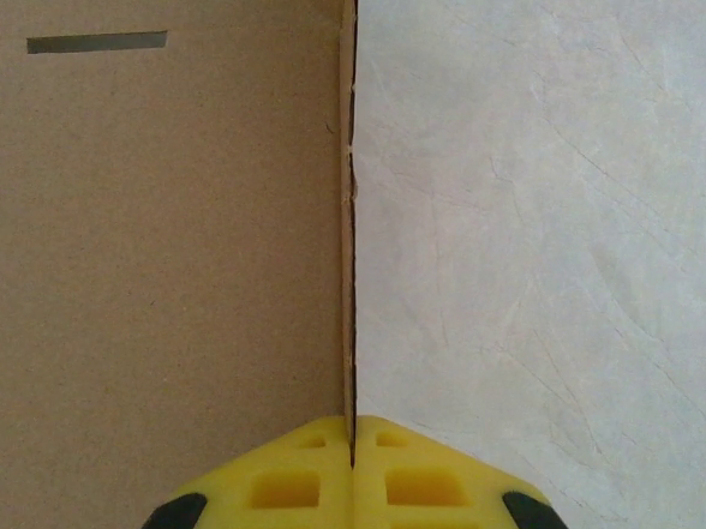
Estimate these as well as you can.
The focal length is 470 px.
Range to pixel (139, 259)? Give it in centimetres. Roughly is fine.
13 cm
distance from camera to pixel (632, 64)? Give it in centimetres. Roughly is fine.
23 cm
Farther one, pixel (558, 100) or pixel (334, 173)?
pixel (558, 100)
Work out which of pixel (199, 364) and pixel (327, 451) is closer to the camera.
pixel (327, 451)
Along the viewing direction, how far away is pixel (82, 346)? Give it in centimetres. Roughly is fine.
13 cm
